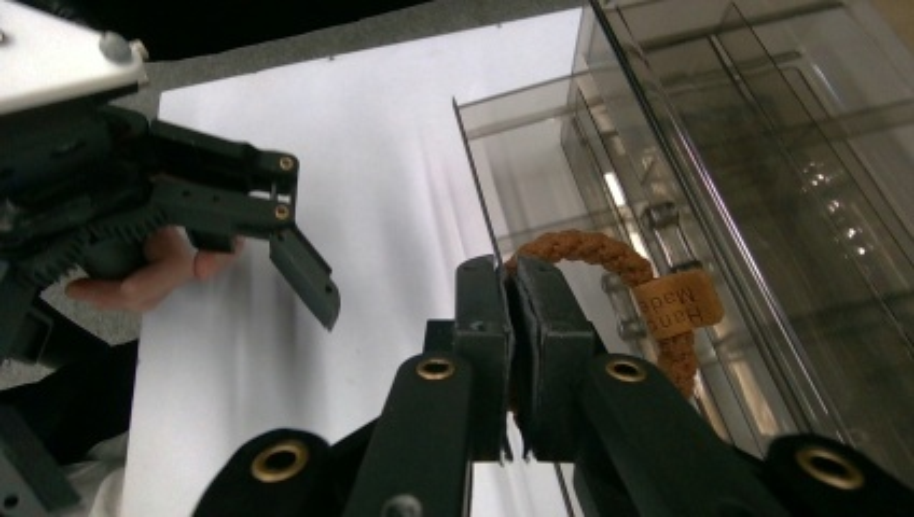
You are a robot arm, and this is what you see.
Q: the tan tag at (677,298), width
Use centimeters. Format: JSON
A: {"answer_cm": 1.4}
